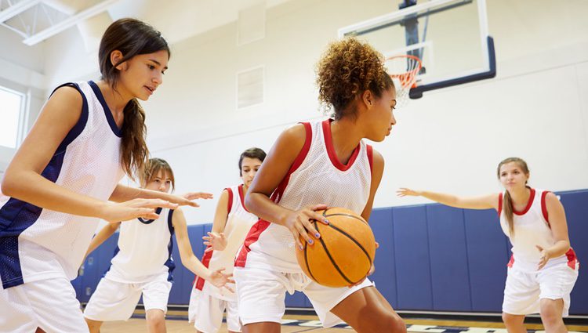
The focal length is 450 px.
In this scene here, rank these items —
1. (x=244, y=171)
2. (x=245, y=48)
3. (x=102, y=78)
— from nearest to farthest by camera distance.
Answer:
(x=102, y=78)
(x=244, y=171)
(x=245, y=48)

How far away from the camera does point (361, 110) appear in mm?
1951

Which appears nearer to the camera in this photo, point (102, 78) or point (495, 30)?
point (102, 78)

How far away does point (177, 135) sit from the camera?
906 cm

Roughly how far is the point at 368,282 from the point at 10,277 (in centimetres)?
136

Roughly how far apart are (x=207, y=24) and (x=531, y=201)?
281 inches

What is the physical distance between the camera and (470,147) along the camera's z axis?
5992 millimetres

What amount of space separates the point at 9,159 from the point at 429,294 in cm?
964

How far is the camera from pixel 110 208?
137 cm

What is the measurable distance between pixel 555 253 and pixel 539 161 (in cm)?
247

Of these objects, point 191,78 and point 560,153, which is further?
point 191,78

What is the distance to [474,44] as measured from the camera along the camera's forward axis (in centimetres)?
534

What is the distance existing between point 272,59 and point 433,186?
3745mm

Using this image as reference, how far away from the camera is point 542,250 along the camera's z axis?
11.2 feet

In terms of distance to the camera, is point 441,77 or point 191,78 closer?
point 441,77

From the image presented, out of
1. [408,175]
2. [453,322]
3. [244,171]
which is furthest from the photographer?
[408,175]

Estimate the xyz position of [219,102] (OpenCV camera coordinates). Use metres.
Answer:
(-1.45, -1.25, 8.63)

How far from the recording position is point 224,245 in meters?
2.97

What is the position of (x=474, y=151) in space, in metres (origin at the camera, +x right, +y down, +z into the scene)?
(2.42, -0.20, 5.96)

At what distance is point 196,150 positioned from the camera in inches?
342

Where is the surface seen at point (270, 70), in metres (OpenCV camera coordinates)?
(-0.43, -1.73, 8.06)

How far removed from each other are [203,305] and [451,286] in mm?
3375

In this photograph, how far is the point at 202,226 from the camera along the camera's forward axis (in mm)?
7734
